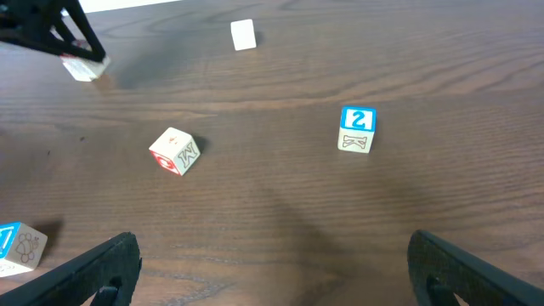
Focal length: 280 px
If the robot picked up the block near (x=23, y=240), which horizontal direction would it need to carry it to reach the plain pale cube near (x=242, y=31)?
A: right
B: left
A
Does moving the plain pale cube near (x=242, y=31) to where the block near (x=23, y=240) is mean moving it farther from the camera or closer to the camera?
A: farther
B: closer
B
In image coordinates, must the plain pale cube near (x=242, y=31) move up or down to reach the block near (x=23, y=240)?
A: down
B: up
A
